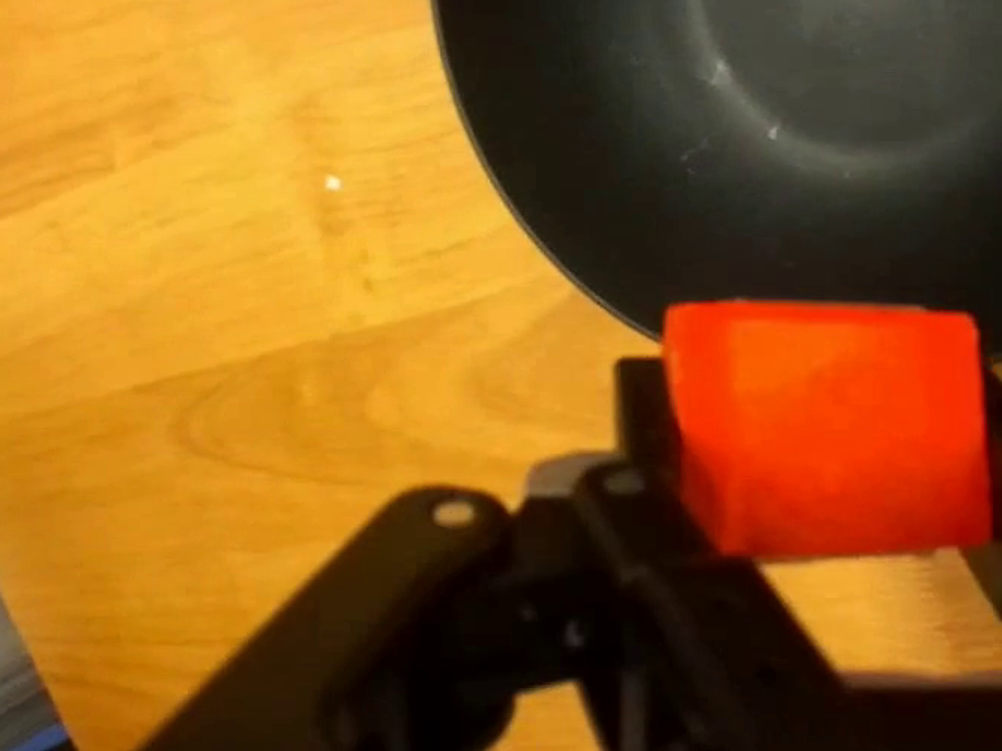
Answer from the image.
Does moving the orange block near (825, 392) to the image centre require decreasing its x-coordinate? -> yes
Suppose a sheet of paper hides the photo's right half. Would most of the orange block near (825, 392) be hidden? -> yes
